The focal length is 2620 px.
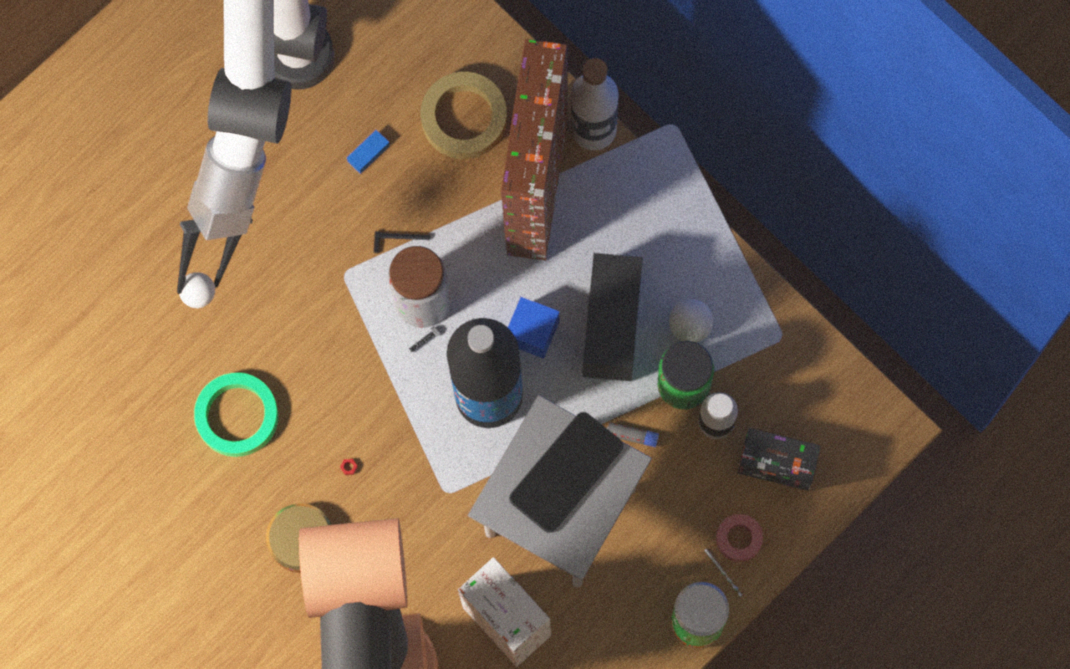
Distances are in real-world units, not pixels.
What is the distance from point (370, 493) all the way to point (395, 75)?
56.6 centimetres

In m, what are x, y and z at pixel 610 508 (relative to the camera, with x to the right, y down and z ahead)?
(0.092, 0.210, 3.177)

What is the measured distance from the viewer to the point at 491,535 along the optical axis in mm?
3328

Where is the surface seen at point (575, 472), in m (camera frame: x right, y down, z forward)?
(0.049, 0.168, 3.180)

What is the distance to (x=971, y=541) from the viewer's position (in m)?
4.027

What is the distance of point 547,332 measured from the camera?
335.3cm

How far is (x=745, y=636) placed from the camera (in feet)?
13.112

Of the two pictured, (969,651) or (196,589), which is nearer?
(196,589)

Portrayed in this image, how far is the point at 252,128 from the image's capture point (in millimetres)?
2908

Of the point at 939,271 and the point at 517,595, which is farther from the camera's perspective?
the point at 939,271

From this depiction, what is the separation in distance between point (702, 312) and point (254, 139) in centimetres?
70.1

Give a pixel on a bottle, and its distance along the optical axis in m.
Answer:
(717, 416), 3.281 m

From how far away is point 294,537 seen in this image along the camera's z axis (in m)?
3.313

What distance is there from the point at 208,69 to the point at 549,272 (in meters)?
0.535

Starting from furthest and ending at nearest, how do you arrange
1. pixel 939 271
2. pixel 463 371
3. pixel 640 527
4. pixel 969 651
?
pixel 969 651
pixel 939 271
pixel 640 527
pixel 463 371

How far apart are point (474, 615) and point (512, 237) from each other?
48.3 cm

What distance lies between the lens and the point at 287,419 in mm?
3386

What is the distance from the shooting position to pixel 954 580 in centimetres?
401.3
